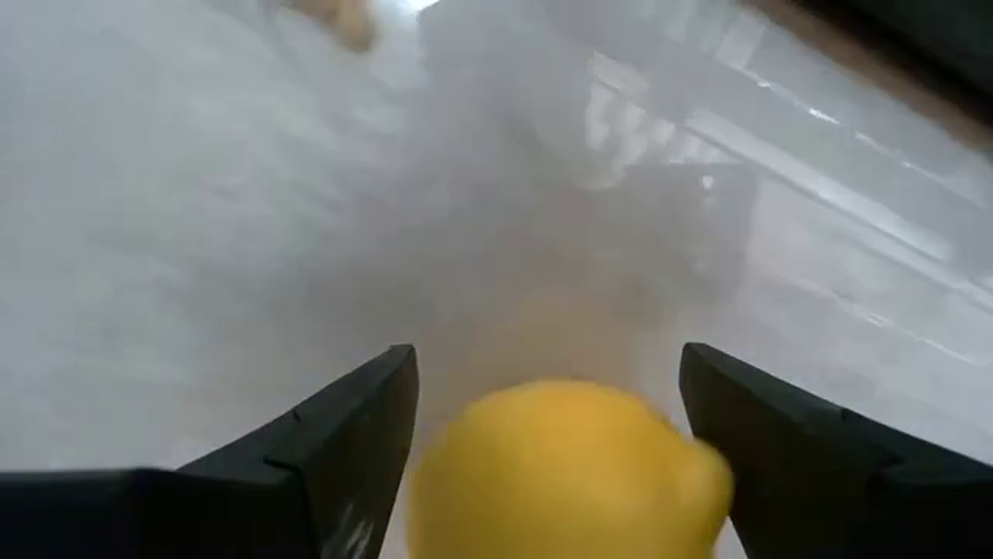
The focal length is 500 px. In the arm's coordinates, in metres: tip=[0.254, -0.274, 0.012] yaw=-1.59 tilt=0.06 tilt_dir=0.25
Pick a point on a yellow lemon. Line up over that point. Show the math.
Yellow lemon: at (567, 469)
Where the gripper would land: (550, 366)
Gap right in the picture ≈ 0.001 m
Gap up in the picture ≈ -0.008 m
Picture right, in the arm's axes = (cos(yaw), sin(yaw)) = (cos(-1.59), sin(-1.59)) = (-0.019, -1.000)
Picture up, in the arm's axes = (-sin(yaw), cos(yaw)) = (1.000, -0.019)
Move = gap right * picture right + gap up * picture up = 0.001 * (-0.019, -1.000) + (-0.008) * (1.000, -0.019) = (-0.008, -0.001) m
New position = tip + move = (0.254, -0.274) + (-0.008, -0.001) = (0.246, -0.275) m
Distance to move = sqrt((-0.008)^2 + (-0.001)^2) = 0.008 m
Already lined up (within 0.02 m)? 0.008 < 0.02, so yes
